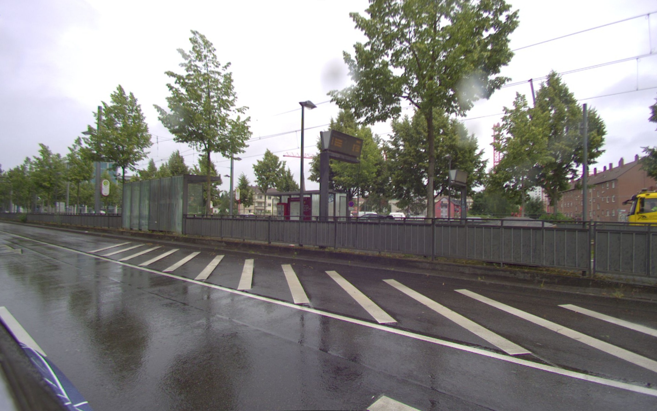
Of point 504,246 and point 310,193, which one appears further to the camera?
point 310,193

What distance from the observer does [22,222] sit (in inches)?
1519

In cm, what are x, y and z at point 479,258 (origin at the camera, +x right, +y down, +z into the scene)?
(323, 110, 708)

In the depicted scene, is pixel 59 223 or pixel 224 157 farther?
pixel 59 223

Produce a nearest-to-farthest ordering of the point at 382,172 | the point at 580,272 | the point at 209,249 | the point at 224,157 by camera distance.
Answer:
the point at 580,272 → the point at 209,249 → the point at 224,157 → the point at 382,172

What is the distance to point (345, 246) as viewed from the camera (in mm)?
9300

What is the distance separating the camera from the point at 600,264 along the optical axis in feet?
19.1

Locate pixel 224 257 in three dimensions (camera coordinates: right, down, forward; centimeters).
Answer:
(-327, 169, 1129)

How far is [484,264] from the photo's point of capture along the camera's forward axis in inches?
276

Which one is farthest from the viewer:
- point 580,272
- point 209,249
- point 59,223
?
point 59,223

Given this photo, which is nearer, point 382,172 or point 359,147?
point 359,147

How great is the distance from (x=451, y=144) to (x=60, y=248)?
87.8 ft

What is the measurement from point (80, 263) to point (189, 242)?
467 cm

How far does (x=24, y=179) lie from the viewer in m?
40.1

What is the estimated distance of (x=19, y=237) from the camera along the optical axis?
67.9 ft

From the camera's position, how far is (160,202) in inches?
664

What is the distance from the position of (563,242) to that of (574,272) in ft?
1.81

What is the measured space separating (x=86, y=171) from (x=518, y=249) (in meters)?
30.4

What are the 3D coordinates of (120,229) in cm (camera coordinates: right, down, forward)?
(-1189, 142, 1999)

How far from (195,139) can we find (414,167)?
84.8 feet

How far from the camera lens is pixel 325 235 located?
32.2 feet

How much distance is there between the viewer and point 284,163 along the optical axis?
2933 cm

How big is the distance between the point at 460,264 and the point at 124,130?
64.6ft
